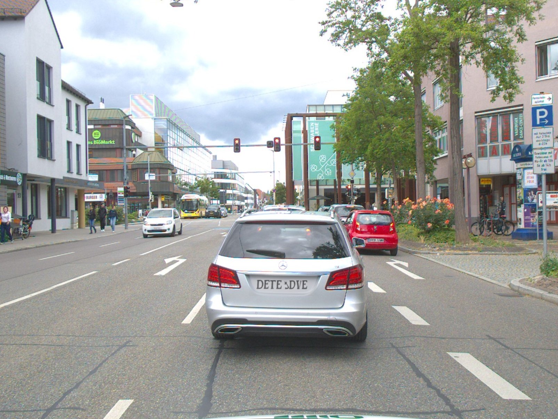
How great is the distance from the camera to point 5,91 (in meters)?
28.7

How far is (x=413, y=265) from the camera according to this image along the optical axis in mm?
15232

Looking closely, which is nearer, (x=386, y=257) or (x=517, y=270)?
(x=517, y=270)

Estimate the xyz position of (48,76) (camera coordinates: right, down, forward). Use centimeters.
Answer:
(-1423, -779, 3504)

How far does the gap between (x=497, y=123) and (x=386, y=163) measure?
8284 millimetres

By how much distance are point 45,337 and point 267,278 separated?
9.52ft

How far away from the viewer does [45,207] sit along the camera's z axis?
40000 millimetres

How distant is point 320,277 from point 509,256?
44.6ft

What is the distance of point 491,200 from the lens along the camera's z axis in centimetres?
4088

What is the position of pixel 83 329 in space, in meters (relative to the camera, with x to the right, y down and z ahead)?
(-2.45, 1.43, 7.13)

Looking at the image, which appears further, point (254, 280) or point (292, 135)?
point (292, 135)

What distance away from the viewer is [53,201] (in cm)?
3594

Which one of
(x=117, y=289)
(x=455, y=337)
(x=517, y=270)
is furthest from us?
(x=517, y=270)

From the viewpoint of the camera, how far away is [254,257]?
5.87 metres

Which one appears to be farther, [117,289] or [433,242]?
[433,242]

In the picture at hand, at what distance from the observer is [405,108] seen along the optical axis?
105 ft

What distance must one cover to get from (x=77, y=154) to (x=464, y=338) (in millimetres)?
44241

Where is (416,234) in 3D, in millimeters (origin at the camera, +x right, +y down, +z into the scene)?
(5698, 979, 23268)

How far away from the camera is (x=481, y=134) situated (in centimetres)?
3737

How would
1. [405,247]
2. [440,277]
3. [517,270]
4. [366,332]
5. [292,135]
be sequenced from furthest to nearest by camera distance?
[292,135], [405,247], [517,270], [440,277], [366,332]

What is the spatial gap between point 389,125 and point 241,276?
27.8 m

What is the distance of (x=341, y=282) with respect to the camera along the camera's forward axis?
5674 mm

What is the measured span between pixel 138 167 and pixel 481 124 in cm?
5455
